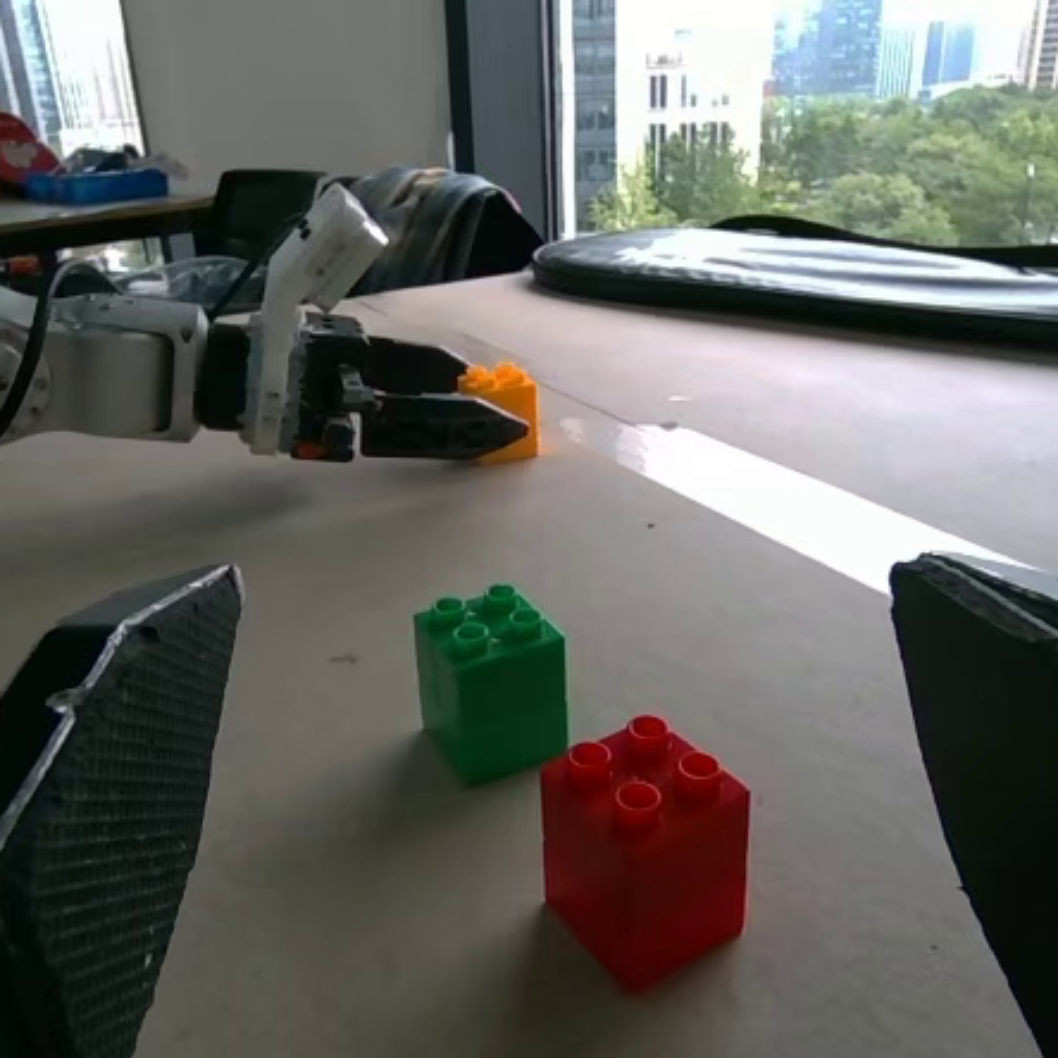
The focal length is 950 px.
**Measured horizontally, which is nearer the right border of the photo: the green cube located at column 489, row 654 or the red cube located at column 649, row 820?**
the red cube

**Compared with the red cube located at column 649, row 820, does the green cube located at column 489, row 654 have more room between it and the photo's bottom edge?**
yes

**With pixel x growing to the right, is the x of the red cube located at column 649, row 820 minus the x of the green cube located at column 489, row 654 negative or positive?**
positive

